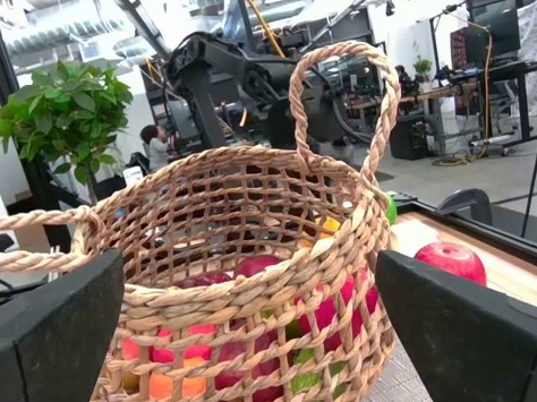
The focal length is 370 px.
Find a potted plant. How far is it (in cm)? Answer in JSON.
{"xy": [61, 118], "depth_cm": 56.2}
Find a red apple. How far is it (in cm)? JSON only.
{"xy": [449, 256], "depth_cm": 39.7}
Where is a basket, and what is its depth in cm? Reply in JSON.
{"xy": [243, 202], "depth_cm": 47.3}
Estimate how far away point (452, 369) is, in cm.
7.8
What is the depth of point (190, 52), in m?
0.672
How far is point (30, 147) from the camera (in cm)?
60.7
